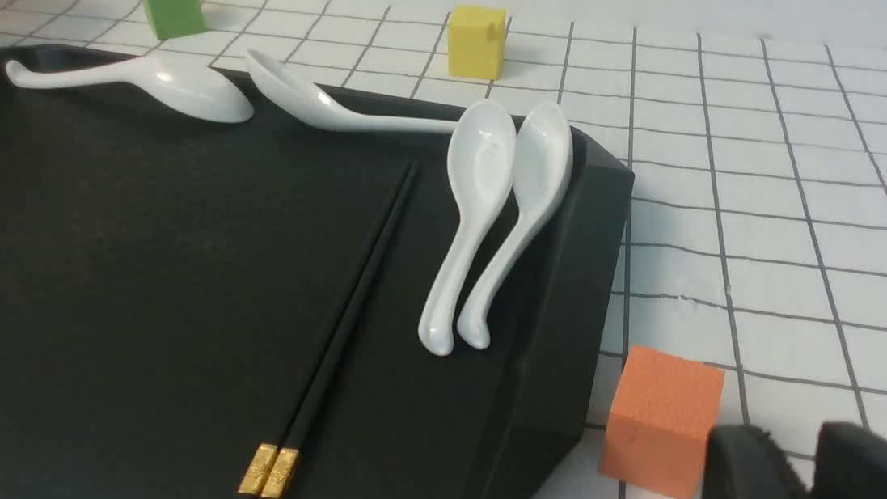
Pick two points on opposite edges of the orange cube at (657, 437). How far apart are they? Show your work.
Real size ≈ 4.9 cm
Edges: (643, 488), (680, 358)
Size in pixels = √((680 − 643)² + (488 − 358)²) = 135 px
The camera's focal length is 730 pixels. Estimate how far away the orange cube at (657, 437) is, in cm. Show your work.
Depth = focal length × real size / size in pixels = 730 × 4.9 / 135 = 26.5 cm
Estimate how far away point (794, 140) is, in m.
0.464
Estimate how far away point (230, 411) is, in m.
0.286
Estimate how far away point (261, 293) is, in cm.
33.6
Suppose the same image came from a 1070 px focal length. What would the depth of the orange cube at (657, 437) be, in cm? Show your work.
Depth = focal length × real size / size in pixels = 1070 × 4.9 / 135 = 38.8 cm
